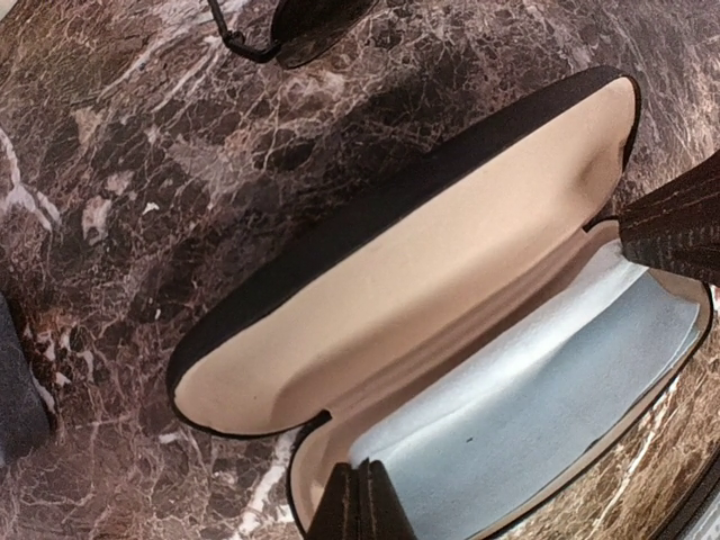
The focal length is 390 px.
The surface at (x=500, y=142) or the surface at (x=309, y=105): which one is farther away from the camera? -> the surface at (x=309, y=105)
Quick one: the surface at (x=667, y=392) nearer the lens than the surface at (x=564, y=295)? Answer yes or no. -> no
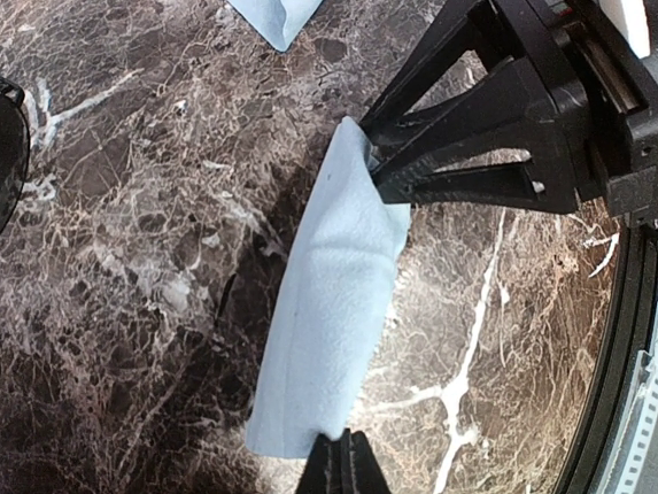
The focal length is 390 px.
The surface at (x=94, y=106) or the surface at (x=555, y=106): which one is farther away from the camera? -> the surface at (x=94, y=106)
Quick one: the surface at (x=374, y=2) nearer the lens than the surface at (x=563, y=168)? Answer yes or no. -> no
